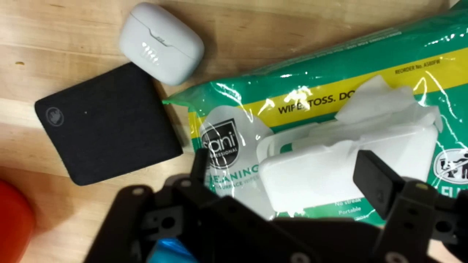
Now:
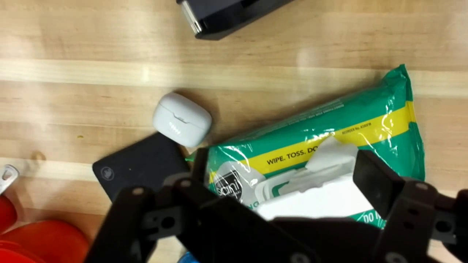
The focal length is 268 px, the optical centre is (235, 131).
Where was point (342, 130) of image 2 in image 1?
[396, 68]
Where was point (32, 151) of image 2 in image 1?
out of view
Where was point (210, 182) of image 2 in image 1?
[194, 134]
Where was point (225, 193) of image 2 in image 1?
[214, 149]
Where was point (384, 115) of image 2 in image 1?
[462, 49]
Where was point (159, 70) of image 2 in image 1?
out of view
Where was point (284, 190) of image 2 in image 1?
[300, 150]
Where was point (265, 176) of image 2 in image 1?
[273, 130]
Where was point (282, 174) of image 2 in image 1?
[298, 128]
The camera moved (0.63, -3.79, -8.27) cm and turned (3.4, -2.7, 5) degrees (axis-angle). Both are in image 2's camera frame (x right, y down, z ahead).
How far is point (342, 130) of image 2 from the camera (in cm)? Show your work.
Match in image 1: (396, 68)
Lens distortion: small
With the camera's turn undone = (396, 68) rotated by (-3.4, 2.7, -5) degrees = (406, 68)
Parallax in x = 406 - 342 = 64 px
Pixels from centre = 406 - 235 = 171 px
Depth = (focal length * move right - pixels from centre * move ahead) / parallax = (268 * 0.63 - 171 * (-8.27)) / 64 = (168.84 - (-1414.17)) / 64 = 1583.01 / 64 = 24.7 cm
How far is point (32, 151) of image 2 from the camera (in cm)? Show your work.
Match in image 1: out of view, so can't triangulate
Depth ~ 35.8 cm
